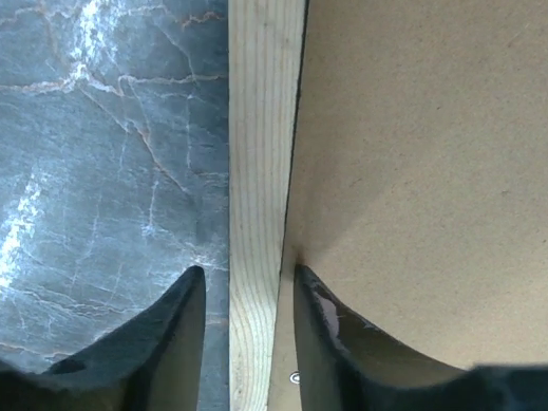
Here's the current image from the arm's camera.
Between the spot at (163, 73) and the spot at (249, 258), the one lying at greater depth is the spot at (249, 258).
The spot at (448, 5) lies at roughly 11.1 centimetres from the camera.
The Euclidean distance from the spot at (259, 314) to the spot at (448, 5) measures 11.7 centimetres.
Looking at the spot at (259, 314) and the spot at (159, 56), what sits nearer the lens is the spot at (159, 56).
